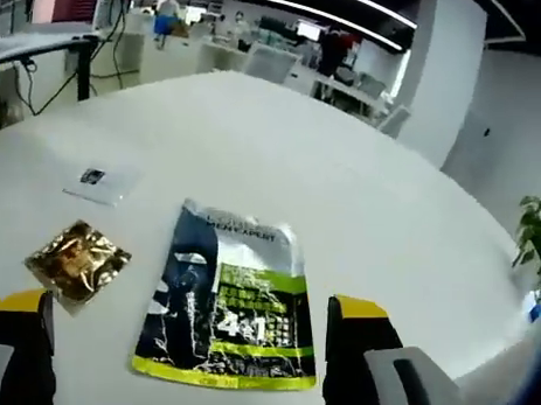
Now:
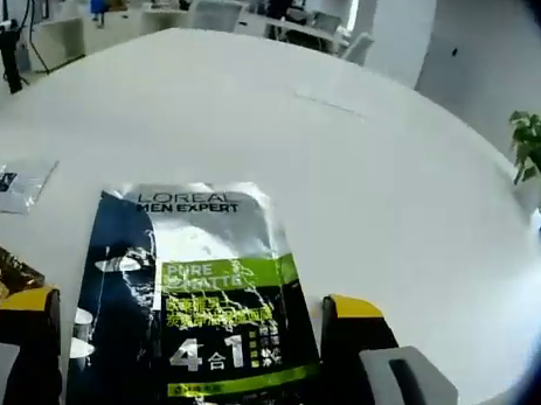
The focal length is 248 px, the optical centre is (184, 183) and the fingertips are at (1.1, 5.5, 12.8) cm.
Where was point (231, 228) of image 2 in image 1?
[268, 251]
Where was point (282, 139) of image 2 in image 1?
[313, 196]
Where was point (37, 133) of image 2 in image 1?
[114, 139]
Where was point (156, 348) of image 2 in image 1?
[210, 316]
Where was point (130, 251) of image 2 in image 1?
[199, 251]
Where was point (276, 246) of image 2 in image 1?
[295, 269]
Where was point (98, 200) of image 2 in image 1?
[179, 211]
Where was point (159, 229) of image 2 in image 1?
[221, 241]
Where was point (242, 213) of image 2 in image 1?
[277, 243]
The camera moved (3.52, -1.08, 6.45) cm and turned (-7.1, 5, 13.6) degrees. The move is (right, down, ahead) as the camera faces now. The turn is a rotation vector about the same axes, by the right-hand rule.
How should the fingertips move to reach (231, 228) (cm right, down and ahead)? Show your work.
In image 1: (268, 251)
Lens distortion: too large to triangulate
Estimated depth ~ 14.9 cm
Right of the camera = (x - centre x) * depth / focal length = (231 - 184) * 14.9 / 248 = 2.8 cm
Down from the camera = (y - centre y) * depth / focal length = (228 - 183) * 14.9 / 248 = 2.7 cm
From the fingertips = (right, down, depth) - fingertips = (2.8, 2.7, 14.9) - (1.1, 5.5, 12.8) = (1.7, -2.8, 2.1) cm
Is that point where the fingertips would close? no
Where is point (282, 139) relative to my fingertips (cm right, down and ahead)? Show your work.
In image 1: (313, 196)
Lens distortion: too large to triangulate
Estimated depth ~ 22.9 cm
Right of the camera ~ 9.7 cm
Down from the camera ~ -4.4 cm
From the fingertips = (right, down, depth) - fingertips = (9.7, -4.4, 22.9) - (1.1, 5.5, 12.8) = (8.6, -9.9, 10.1) cm
Is that point where the fingertips would close? no
